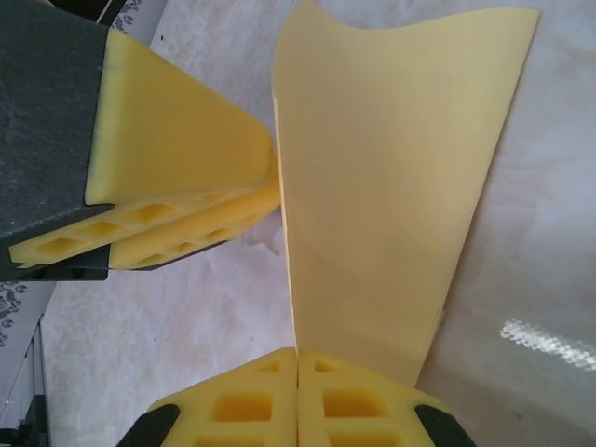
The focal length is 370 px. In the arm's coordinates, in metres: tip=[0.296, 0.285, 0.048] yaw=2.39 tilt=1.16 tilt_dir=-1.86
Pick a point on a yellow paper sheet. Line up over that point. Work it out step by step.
Yellow paper sheet: pixel (389, 115)
Spot straight below the gripper: (388, 378)
Error right in the picture ≈ 0.024 m
Error up in the picture ≈ 0.090 m
Picture right, in the arm's axes = (cos(yaw), sin(yaw)) = (cos(2.39), sin(2.39)) = (-0.731, 0.683)
Picture up, in the arm's axes = (-sin(yaw), cos(yaw)) = (-0.683, -0.731)
Move = error right × picture right + error up × picture up = 0.024 × (-0.731, 0.683) + 0.090 × (-0.683, -0.731) = (-0.079, -0.049) m
New position = tip + move = (0.296, 0.285) + (-0.079, -0.049) = (0.217, 0.236) m
Length of the move = √((-0.079)² + (-0.049)²) = 0.093 m
Already lined up (within 0.02 m)? 0.093 ≥ 0.02, so no
